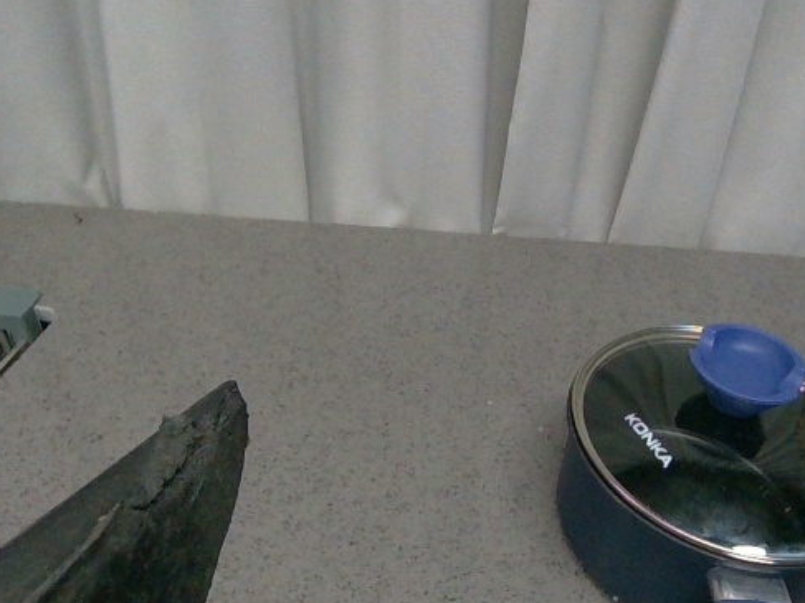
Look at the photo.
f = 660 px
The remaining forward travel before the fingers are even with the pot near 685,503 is 15 cm.
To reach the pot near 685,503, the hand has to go right.
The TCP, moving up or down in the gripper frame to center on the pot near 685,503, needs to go 19 cm down.
